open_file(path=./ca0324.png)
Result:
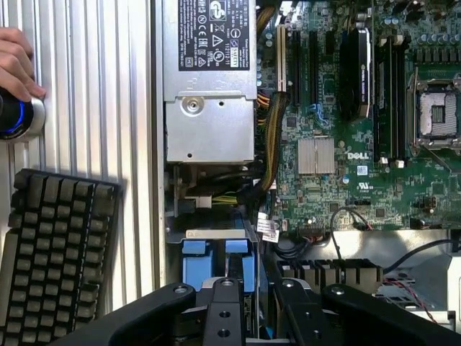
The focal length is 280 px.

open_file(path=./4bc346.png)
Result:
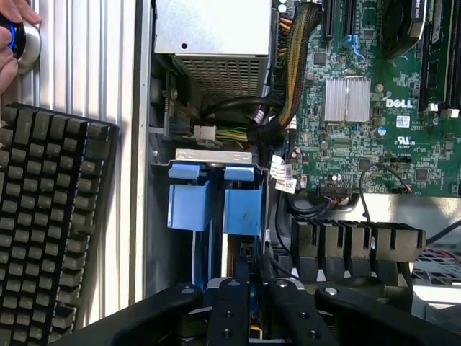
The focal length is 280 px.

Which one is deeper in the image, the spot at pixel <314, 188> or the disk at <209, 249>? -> the spot at pixel <314, 188>
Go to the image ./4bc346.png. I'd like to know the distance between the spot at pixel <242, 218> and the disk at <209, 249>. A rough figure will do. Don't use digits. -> six centimetres
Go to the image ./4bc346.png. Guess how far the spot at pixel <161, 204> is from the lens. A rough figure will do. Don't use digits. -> eighteen centimetres
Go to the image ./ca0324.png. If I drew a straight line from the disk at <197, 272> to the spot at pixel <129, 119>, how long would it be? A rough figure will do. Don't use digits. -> twenty-four centimetres
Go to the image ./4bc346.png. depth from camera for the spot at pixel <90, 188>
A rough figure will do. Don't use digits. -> thirty centimetres
